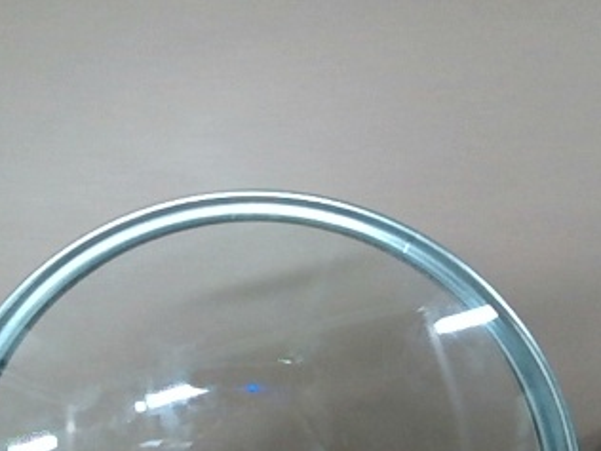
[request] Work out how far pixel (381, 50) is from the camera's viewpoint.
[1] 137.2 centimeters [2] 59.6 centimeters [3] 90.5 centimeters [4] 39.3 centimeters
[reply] 4
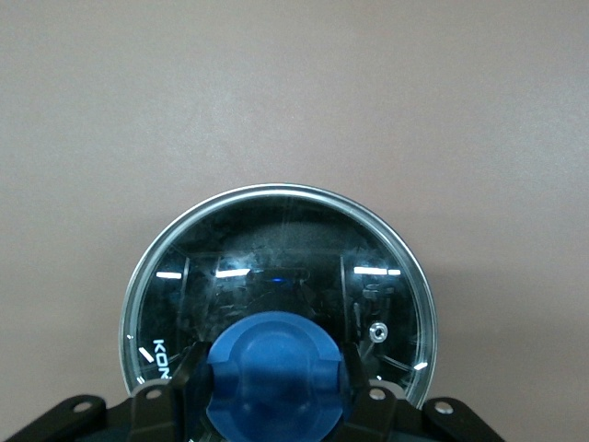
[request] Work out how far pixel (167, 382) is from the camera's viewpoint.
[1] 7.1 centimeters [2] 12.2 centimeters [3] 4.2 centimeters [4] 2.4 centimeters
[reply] 2
